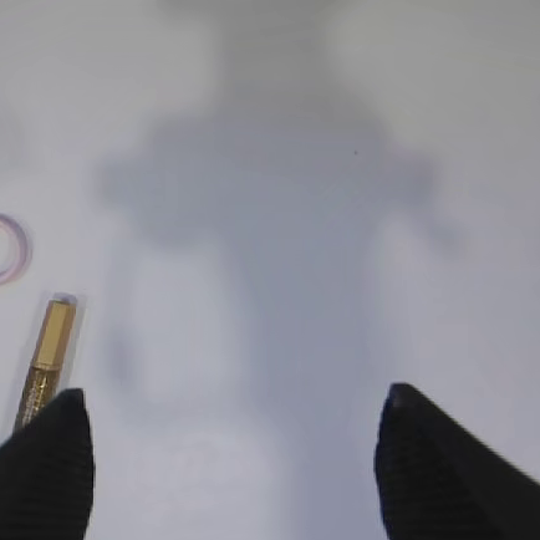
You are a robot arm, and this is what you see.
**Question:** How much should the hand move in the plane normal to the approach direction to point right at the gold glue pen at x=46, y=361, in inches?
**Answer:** left 3.4 in, down 3.4 in

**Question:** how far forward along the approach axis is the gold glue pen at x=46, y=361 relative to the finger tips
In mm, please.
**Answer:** 152 mm

